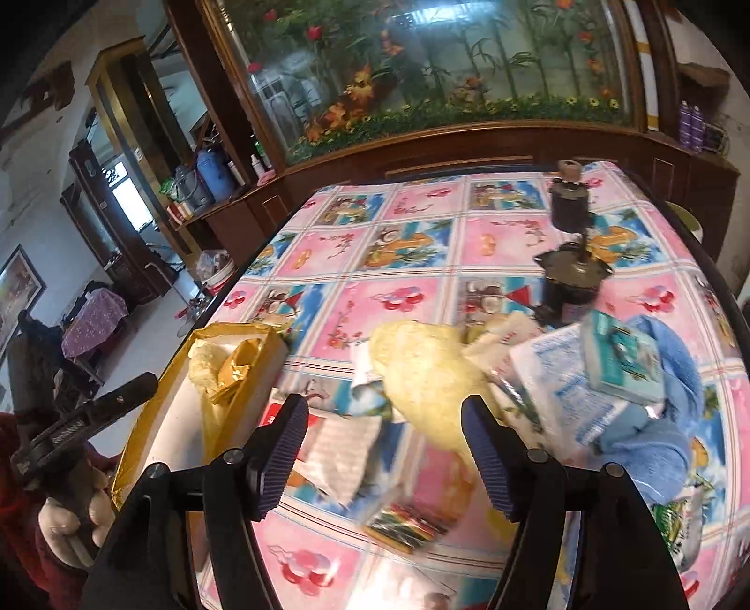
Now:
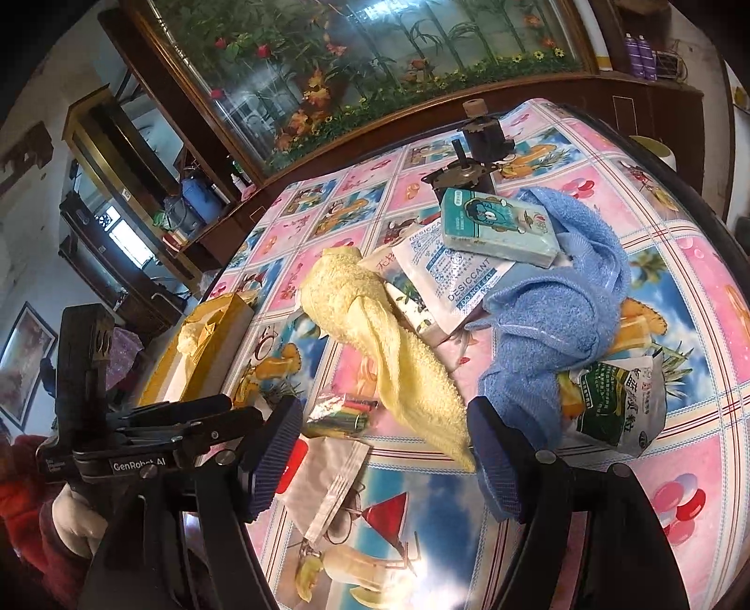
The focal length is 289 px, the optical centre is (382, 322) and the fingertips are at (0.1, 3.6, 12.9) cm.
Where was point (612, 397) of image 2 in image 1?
[670, 527]
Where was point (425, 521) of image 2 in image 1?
out of view
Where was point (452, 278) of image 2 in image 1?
[582, 414]
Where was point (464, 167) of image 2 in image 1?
[580, 259]
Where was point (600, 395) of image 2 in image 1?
[663, 526]
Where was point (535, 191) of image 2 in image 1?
[655, 325]
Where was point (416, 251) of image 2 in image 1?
[545, 369]
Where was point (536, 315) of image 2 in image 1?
[650, 472]
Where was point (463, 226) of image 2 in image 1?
[613, 373]
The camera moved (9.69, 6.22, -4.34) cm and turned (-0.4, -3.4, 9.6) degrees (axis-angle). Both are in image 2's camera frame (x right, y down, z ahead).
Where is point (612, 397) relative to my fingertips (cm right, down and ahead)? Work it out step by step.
Same point in image 1: (670, 527)
Lens distortion: too large to triangulate
Depth ≈ 10.9 cm
Right of the camera ≈ 11.7 cm
Down from the camera ≈ 3.8 cm
From the fingertips = (right, down, depth) - fingertips = (11.7, 3.8, 10.9) - (0.1, 3.6, 12.9) = (11.6, 0.2, -2.0) cm
If I closed now, would that point be between the fingertips? no
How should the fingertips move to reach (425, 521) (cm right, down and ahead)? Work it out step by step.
Same point in image 1: out of view, so can't triangulate
Depth ≈ 13.4 cm
Right of the camera ≈ 2.4 cm
Down from the camera ≈ 11.2 cm
From the fingertips = (right, down, depth) - fingertips = (2.4, 11.2, 13.4) - (0.1, 3.6, 12.9) = (2.3, 7.6, 0.5) cm
If I closed now, would that point be between the fingertips? no
